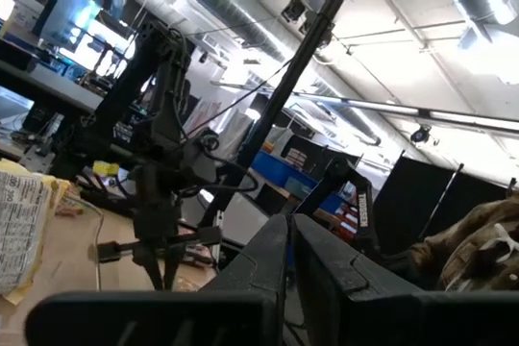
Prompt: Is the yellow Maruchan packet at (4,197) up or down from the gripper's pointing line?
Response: down

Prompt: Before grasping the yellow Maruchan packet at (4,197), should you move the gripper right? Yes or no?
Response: no

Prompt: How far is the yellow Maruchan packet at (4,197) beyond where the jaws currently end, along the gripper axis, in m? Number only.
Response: 0.188

